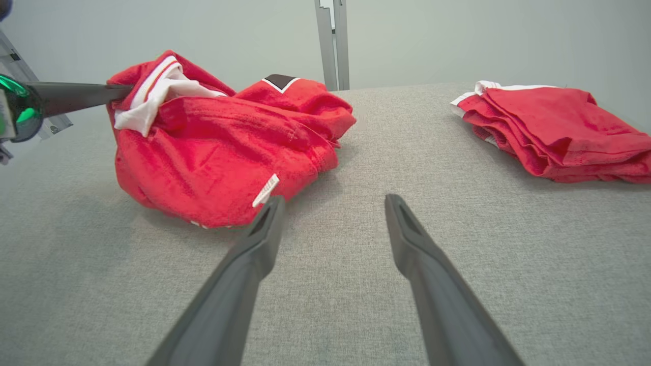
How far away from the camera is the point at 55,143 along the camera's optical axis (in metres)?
0.445

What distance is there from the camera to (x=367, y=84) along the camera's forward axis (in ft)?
2.462

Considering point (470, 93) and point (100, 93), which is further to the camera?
point (470, 93)

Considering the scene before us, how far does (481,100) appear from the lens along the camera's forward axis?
0.952ft

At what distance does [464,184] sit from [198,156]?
25.1cm

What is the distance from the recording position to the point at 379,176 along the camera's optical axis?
263 millimetres

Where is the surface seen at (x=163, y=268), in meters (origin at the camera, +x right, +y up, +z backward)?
(-0.142, -0.075, -0.217)

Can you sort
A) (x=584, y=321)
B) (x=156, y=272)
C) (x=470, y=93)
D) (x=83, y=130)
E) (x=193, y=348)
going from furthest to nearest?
(x=83, y=130)
(x=470, y=93)
(x=156, y=272)
(x=584, y=321)
(x=193, y=348)

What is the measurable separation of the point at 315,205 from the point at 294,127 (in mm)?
76

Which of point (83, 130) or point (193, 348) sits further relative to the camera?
point (83, 130)

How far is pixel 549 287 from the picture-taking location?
0.173 meters

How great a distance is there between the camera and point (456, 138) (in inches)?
11.78

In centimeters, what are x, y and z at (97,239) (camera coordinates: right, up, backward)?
(-23.2, -5.8, -24.7)

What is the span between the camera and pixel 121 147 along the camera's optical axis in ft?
0.720

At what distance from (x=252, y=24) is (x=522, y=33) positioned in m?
0.713

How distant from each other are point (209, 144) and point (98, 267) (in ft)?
0.513

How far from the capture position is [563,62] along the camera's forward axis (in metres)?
0.666

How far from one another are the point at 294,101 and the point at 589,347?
292mm

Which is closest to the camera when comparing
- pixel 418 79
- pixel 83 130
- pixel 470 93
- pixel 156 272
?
pixel 156 272

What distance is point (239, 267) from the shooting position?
7.3cm

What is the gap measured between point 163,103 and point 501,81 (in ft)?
2.783

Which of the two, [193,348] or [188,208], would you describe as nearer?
[193,348]

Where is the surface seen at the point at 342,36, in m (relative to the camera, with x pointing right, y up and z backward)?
(0.046, 0.394, -0.674)
